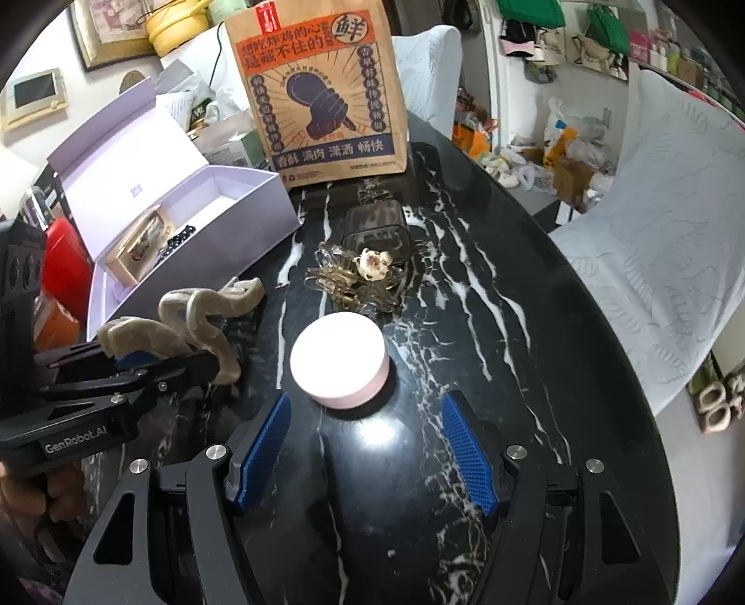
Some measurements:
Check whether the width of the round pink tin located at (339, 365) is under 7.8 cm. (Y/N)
Y
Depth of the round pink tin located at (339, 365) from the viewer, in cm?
Around 13.6 cm.
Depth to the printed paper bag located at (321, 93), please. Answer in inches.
I'd say 8.6 in.
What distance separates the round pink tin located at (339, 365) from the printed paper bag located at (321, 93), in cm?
Approximately 26.1 cm.
